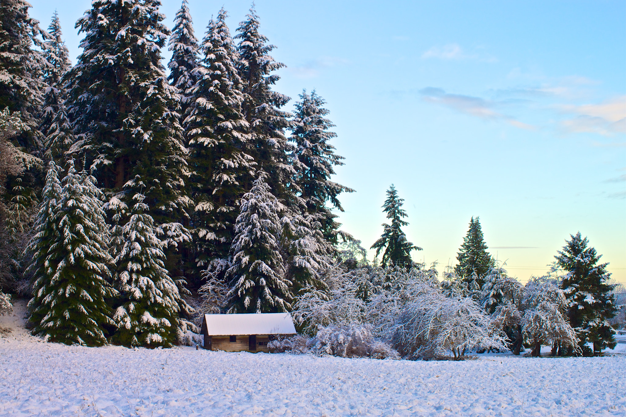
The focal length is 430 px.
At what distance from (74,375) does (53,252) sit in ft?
36.9

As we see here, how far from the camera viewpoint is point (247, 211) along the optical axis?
95.5 ft

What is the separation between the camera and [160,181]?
90.1ft

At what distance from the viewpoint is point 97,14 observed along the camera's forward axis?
28875 millimetres

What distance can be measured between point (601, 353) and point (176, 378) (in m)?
31.7

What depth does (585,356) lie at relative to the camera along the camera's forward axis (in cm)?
2888

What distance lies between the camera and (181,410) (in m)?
9.34

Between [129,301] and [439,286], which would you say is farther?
[439,286]

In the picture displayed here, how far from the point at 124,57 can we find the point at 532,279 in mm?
33543

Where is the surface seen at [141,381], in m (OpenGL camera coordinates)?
(-5.01, -5.08, -12.52)

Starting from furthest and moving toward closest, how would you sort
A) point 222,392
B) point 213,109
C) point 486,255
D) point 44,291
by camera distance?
1. point 486,255
2. point 213,109
3. point 44,291
4. point 222,392

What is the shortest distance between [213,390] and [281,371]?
463 cm

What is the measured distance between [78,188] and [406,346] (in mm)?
20024

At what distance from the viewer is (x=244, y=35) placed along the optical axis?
1420 inches

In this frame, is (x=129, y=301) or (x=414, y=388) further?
(x=129, y=301)

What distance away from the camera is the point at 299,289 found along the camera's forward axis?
29.8 m

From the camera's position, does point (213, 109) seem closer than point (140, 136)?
No

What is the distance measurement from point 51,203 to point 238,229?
36.3 feet

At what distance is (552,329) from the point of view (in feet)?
95.6

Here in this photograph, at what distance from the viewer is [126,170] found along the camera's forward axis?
2964cm

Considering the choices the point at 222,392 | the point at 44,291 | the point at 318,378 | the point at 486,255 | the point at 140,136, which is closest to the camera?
the point at 222,392

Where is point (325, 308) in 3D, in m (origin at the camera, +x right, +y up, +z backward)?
(0.81, -6.19, -26.55)

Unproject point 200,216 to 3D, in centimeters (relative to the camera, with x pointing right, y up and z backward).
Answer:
(-824, -58, -3134)
